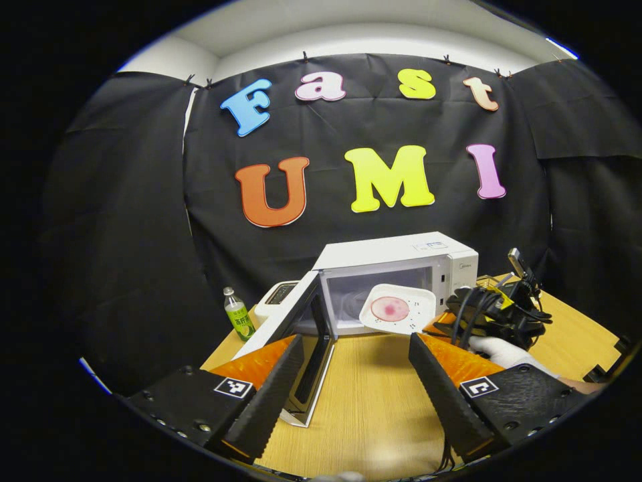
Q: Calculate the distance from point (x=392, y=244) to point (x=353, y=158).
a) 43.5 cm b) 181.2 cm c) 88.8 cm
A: a
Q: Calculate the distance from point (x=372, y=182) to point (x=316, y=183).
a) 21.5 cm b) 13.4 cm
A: a
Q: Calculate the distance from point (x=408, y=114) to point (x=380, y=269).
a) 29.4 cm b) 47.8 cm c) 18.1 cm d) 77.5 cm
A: d
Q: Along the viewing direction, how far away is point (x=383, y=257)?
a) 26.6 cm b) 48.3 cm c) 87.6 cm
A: b
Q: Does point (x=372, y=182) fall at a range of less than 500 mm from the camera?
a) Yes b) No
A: b
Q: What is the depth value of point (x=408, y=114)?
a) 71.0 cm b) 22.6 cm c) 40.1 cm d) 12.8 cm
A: a
